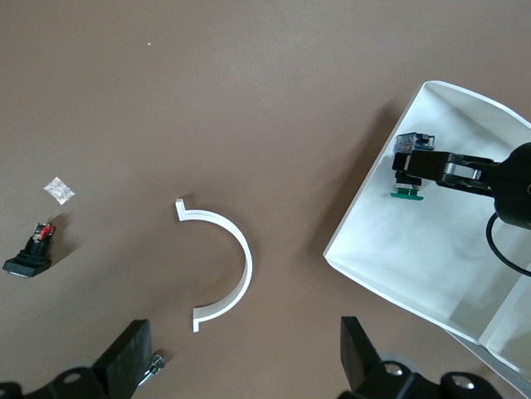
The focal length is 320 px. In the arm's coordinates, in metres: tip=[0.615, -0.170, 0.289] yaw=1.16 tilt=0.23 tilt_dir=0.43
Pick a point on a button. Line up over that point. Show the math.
Button: pixel (408, 181)
Spot straight below the gripper: (224, 199)
Offset right in the image ≈ 0.213 m
Offset up in the image ≈ 0.032 m
Image right, in the arm's axes = (cos(yaw), sin(yaw)) = (cos(1.16), sin(1.16)) = (0.399, 0.917)
Image up, in the arm's axes = (-sin(yaw), cos(yaw)) = (-0.917, 0.399)
Move = offset right × image right + offset up × image up = 0.213 × (0.399, 0.917) + 0.032 × (-0.917, 0.399) = (0.056, 0.208) m
Target = tip + move = (0.615, -0.170) + (0.056, 0.208) = (0.671, 0.038) m
Length of the move = √(0.056² + 0.208²) = 0.215 m
Lined up before the move (within 0.02 m)? 0.215 ≥ 0.02, so no
